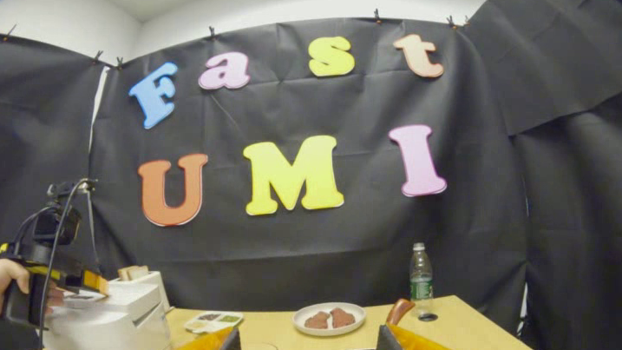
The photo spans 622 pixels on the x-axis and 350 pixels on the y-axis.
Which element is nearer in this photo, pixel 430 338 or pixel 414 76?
pixel 430 338

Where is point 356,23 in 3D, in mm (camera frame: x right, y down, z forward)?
(218, -835, 1135)

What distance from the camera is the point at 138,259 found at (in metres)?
0.898

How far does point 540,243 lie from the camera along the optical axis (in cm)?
73.3

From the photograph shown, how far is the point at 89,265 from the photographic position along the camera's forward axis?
817mm

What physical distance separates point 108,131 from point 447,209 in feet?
4.848

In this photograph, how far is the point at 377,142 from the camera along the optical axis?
3.277ft

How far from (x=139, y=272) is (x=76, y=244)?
0.420 m

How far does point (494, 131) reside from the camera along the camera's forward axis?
0.944 m

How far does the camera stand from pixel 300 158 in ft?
3.295

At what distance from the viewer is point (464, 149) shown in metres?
0.953

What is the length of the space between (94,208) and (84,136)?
15.00 inches

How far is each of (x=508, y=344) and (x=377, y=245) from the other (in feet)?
1.943

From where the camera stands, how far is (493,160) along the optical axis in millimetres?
921

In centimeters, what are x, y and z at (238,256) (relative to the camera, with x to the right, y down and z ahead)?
(-25.8, 32.0, 91.7)

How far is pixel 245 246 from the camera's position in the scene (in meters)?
0.928

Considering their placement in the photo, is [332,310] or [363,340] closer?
[363,340]

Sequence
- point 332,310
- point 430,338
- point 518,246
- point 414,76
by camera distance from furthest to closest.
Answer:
point 414,76 > point 518,246 > point 332,310 > point 430,338

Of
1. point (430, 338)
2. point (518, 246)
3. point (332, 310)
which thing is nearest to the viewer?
point (430, 338)

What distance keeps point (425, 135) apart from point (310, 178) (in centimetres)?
46.8

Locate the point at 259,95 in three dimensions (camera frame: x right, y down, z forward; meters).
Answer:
(-0.198, -0.368, 1.062)

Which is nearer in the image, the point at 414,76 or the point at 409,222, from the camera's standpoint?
the point at 409,222

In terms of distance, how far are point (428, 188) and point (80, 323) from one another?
102.9cm
